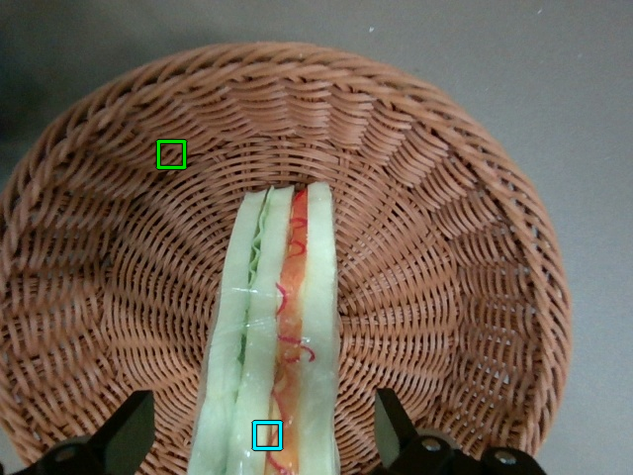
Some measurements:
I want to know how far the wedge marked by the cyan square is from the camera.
About 0.135 m.
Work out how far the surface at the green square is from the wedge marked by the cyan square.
About 0.145 m.
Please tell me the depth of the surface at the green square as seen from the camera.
About 0.202 m.
